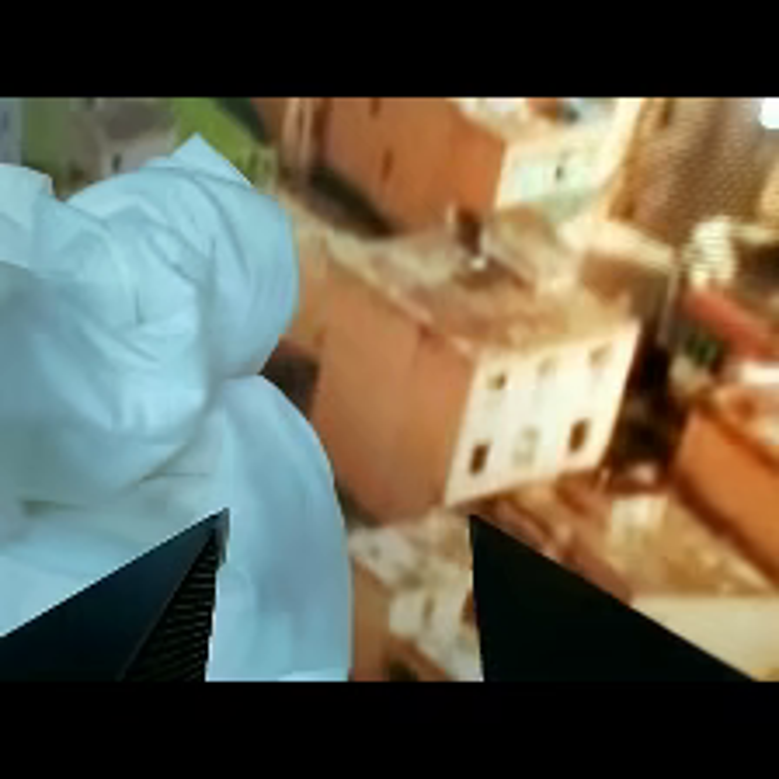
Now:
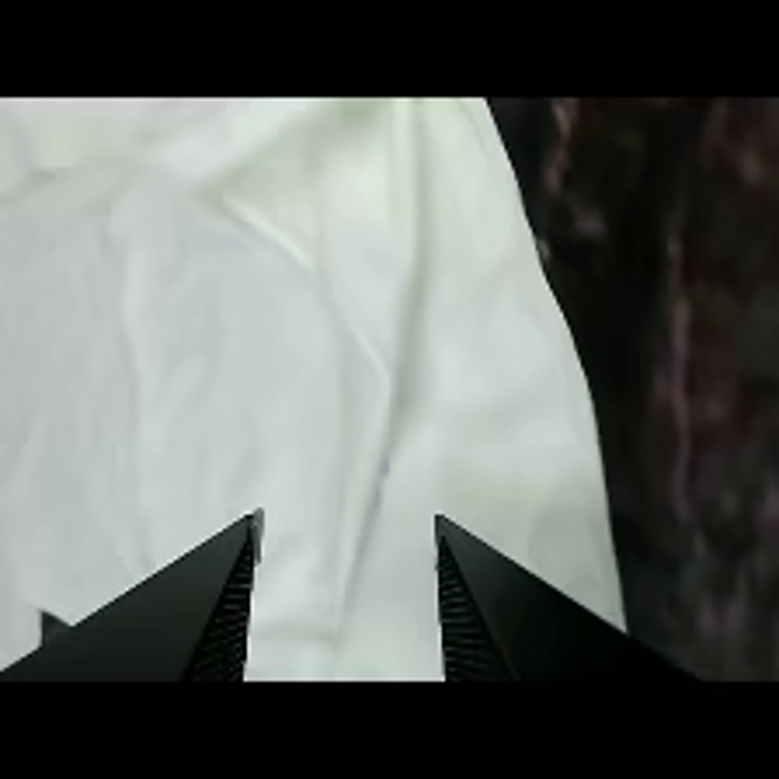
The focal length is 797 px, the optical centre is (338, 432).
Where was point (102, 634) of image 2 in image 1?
on the gripper
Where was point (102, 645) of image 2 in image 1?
on the gripper
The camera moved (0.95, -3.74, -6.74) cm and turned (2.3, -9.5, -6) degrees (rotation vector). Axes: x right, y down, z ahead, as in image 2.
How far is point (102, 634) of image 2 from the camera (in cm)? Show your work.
Match in image 1: it moves with the camera, so can't triangulate
Estimated depth ≈ 15.1 cm
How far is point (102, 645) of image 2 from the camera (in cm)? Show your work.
Match in image 1: it moves with the camera, so can't triangulate
Estimated depth ≈ 14.7 cm
